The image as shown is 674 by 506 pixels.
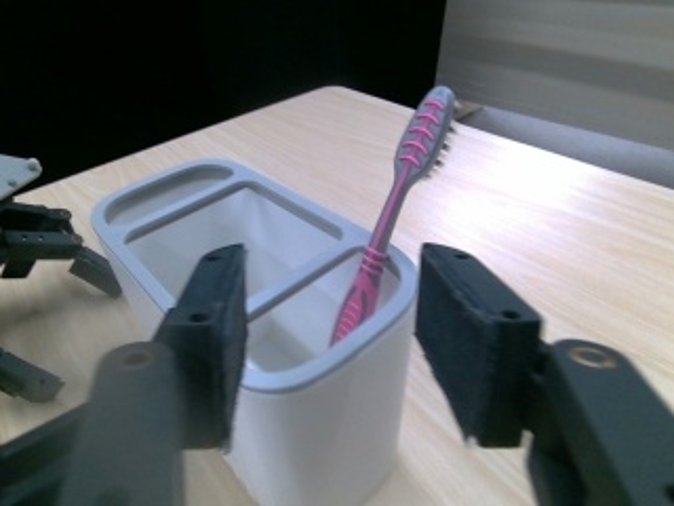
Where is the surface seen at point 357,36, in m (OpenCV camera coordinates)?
(0.047, -0.534, 1.139)

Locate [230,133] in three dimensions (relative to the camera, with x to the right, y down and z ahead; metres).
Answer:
(-0.130, -0.145, 0.547)

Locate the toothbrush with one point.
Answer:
[394,203]

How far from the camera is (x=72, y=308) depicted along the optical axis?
0.315m

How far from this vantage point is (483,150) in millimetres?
476

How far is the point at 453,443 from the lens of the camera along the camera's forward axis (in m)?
0.230

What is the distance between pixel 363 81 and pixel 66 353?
3.543 feet

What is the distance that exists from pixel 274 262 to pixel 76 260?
161 mm

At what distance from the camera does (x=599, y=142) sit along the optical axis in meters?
1.660

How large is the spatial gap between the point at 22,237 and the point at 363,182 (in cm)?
28.6

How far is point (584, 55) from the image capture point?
4.457 feet

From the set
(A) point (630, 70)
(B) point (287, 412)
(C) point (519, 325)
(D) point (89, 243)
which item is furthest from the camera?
(A) point (630, 70)

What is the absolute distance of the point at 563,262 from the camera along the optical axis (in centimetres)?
33.6

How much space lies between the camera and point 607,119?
139.4cm

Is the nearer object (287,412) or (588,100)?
(287,412)

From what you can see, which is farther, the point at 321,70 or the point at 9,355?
the point at 321,70

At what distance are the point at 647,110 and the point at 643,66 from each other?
0.385ft

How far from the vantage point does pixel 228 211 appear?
0.734 feet
